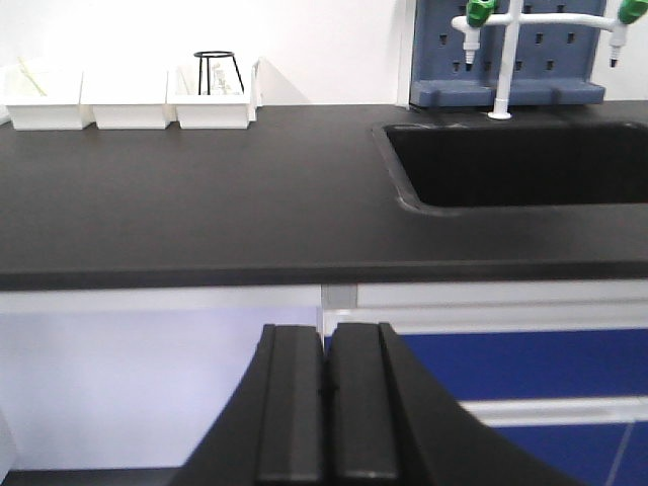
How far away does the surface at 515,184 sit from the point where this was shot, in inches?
~40.3 inches
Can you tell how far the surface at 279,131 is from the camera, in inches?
~37.6 inches
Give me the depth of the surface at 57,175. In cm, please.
~73.3 centimetres
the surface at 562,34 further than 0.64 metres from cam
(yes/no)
yes
